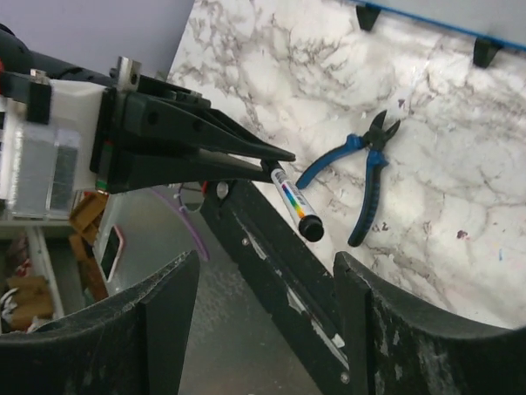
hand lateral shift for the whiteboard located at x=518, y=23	190 mm to the right.
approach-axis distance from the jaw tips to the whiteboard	193 mm.
